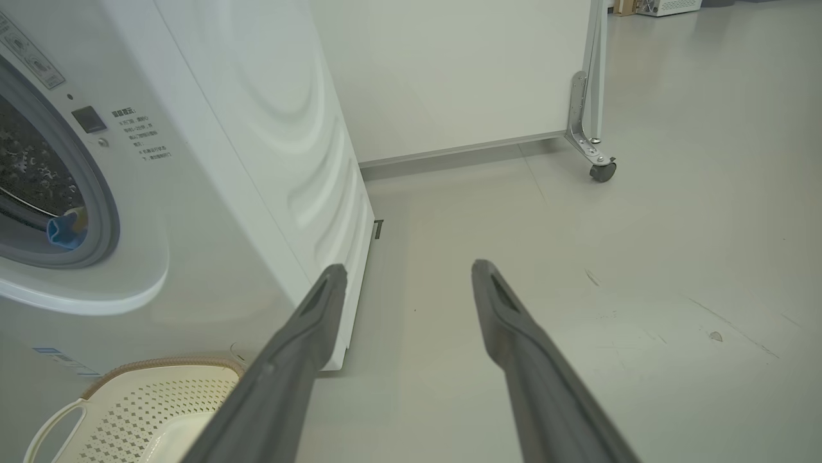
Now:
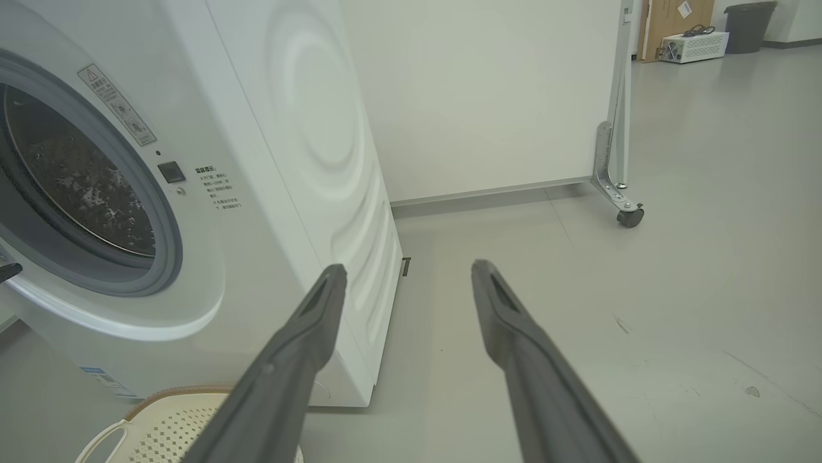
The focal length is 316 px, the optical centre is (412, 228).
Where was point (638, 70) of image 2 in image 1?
[614, 23]
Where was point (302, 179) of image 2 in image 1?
[248, 128]
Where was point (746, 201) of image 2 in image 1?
[715, 154]
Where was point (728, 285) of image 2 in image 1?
[695, 236]
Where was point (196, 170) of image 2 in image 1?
[113, 113]
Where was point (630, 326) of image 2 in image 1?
[600, 278]
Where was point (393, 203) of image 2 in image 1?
[362, 164]
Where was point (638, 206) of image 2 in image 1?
[611, 159]
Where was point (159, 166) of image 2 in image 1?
[74, 113]
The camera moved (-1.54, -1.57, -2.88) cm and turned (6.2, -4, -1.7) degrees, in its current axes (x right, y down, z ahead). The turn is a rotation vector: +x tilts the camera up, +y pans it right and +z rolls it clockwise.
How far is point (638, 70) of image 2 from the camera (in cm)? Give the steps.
In image 1: (614, 23)
Lens distortion: small
Without the rotation = (614, 23) rotated by (-6.2, 4, 1.7) degrees = (638, 66)
Disparity in y = 66 - 70 = -4 px, too small to triangulate
Estimated depth ≈ 206.1 cm
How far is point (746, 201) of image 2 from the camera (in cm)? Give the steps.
In image 1: (715, 154)
Lens distortion: too large to triangulate
Estimated depth ≈ 79.9 cm
